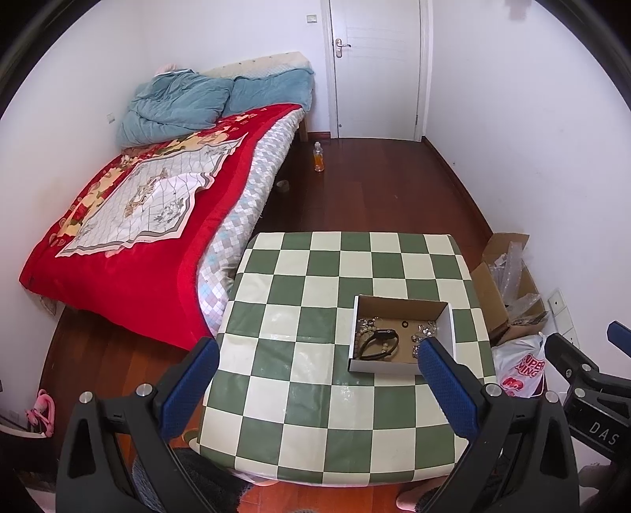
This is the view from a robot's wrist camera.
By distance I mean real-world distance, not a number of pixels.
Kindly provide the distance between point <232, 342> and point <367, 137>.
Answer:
The distance of point <232, 342> from point <367, 137> is about 93in.
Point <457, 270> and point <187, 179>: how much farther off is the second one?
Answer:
Relative to point <457, 270>, point <187, 179> is further back by 11in.
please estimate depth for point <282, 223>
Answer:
The camera depth at point <282, 223> is 54in.
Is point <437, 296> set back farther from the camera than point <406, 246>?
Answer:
nope
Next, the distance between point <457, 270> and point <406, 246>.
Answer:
A string stretched from point <457, 270> to point <406, 246> would measure 6in.
